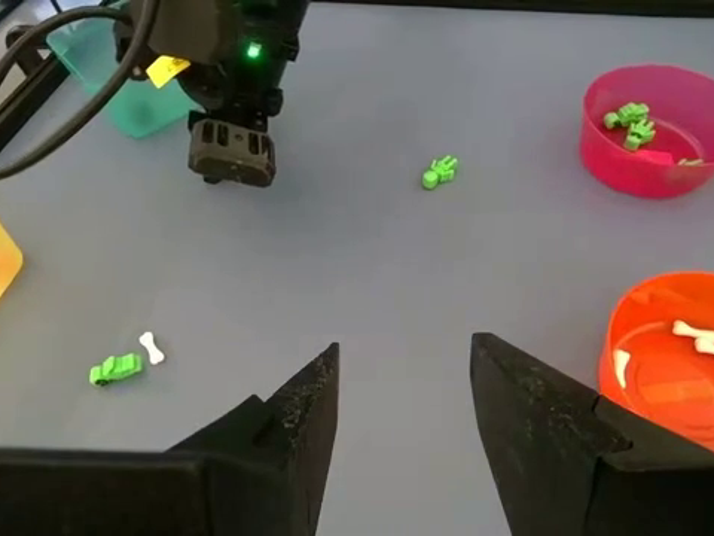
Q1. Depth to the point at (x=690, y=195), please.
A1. 37.3 cm

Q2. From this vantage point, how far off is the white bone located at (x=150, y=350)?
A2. 32.7 cm

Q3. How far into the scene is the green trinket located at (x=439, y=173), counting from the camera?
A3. 39.2 cm

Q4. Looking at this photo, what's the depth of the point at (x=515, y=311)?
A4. 32.8 cm

